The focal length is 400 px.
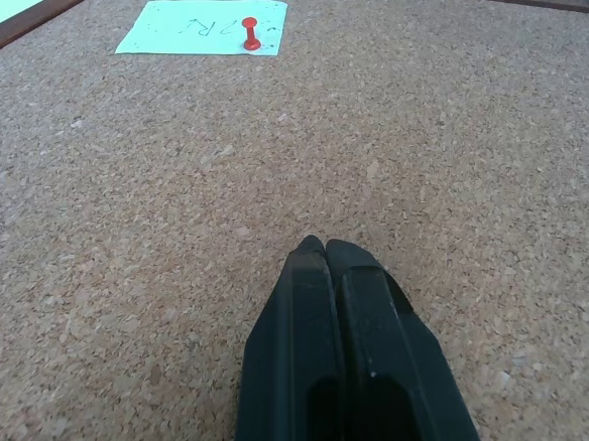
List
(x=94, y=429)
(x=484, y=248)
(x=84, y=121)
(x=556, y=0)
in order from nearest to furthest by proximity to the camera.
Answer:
1. (x=94, y=429)
2. (x=484, y=248)
3. (x=84, y=121)
4. (x=556, y=0)

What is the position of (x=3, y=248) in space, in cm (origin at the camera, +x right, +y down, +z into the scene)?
(-8.4, 0.8, 11.2)

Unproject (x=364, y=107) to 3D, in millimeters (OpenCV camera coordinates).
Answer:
(26, -42, 148)

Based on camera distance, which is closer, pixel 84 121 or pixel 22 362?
pixel 22 362

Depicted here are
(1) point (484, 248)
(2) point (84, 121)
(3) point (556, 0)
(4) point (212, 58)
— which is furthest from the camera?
(3) point (556, 0)

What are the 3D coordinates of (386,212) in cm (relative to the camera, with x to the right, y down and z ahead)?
(2.7, -0.2, 11.6)

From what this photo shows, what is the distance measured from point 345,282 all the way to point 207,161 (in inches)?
2.88

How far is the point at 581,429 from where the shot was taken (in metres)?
0.08

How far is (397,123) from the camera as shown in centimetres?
14.2

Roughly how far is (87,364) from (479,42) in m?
0.19

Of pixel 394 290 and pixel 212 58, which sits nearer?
pixel 394 290

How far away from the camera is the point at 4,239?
114 millimetres

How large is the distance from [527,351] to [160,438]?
8.3 cm

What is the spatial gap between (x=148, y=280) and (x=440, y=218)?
83 millimetres

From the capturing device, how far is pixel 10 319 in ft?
0.32

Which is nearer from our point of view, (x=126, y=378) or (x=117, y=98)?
(x=126, y=378)

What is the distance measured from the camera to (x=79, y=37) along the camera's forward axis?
191mm

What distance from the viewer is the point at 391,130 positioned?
139 mm

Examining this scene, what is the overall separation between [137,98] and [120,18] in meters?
0.08

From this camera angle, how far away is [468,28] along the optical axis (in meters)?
0.18

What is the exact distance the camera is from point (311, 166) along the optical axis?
5.08 inches

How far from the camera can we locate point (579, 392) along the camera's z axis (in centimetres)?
8.4

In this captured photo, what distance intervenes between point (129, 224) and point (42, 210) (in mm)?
29
